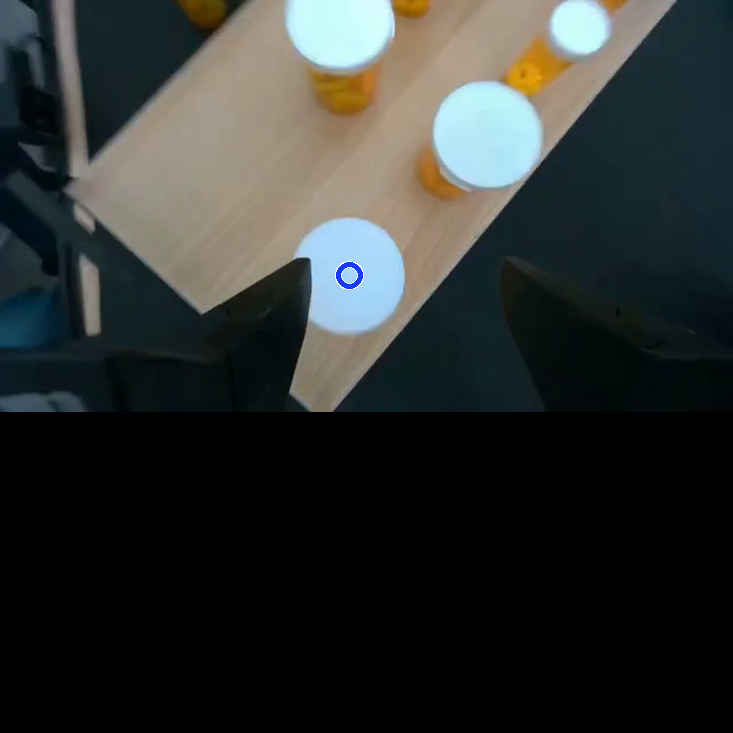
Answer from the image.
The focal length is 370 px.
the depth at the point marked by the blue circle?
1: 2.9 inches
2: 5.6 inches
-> 2
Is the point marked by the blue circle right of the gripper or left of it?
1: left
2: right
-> 1
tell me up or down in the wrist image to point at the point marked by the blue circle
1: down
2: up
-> 1
